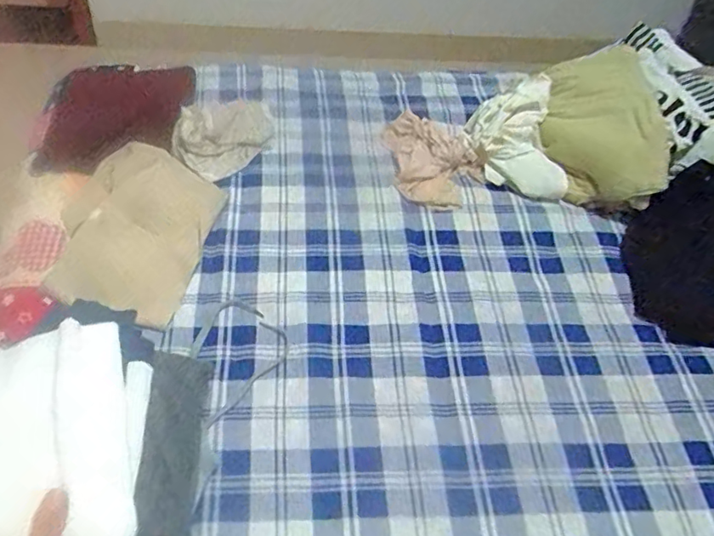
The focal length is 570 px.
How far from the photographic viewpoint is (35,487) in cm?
44.9

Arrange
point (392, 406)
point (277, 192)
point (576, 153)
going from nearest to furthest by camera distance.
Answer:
point (392, 406)
point (277, 192)
point (576, 153)

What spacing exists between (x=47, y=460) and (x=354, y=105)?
75.1cm

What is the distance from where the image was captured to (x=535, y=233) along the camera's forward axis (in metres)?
0.85

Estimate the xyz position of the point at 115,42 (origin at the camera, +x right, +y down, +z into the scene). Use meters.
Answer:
(-0.819, -0.762, 1.865)

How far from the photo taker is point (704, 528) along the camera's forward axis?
24.84 inches

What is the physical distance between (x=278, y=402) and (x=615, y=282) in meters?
0.50

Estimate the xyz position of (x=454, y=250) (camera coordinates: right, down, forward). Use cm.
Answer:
(14.0, -2.5, 83.2)

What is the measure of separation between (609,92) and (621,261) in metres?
0.25

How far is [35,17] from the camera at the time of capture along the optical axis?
2.02m

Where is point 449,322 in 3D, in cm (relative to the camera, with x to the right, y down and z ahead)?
(12.0, 7.1, 75.5)

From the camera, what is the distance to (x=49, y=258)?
0.73m

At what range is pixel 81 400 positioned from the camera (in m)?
0.50

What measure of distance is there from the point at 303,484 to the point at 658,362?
475mm

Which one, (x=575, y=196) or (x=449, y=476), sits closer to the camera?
(x=449, y=476)

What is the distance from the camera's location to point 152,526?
484 millimetres

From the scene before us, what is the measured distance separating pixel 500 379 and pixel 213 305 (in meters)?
0.37

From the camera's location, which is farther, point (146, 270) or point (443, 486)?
point (146, 270)

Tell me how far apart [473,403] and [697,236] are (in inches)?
16.24

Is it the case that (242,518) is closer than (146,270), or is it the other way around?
(242,518)

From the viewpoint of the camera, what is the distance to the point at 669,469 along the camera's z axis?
67.0 centimetres

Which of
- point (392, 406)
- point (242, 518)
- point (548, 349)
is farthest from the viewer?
point (548, 349)

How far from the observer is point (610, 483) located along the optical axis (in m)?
0.65
